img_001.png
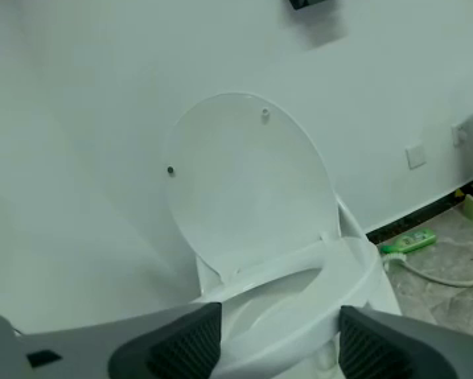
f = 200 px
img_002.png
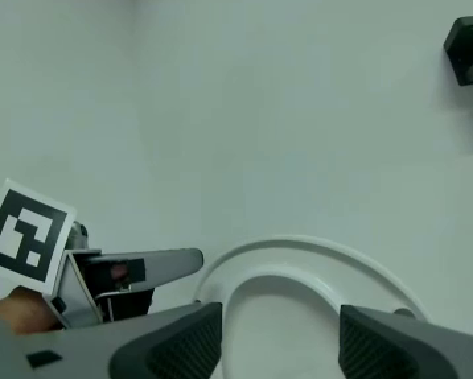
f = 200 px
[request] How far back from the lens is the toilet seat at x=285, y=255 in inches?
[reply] 7.8 inches
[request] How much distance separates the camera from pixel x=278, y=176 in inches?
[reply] 19.9 inches
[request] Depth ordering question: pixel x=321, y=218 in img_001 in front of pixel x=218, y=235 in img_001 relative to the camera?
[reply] Yes
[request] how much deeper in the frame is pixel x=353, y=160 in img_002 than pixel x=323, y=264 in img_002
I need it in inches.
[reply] 8.4 inches
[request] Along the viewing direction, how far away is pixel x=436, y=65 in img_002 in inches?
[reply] 9.7 inches
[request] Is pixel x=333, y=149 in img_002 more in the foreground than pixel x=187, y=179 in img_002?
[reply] Yes
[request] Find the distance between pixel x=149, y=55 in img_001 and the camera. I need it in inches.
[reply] 25.9 inches
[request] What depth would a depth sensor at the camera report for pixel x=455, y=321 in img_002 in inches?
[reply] 9.1 inches
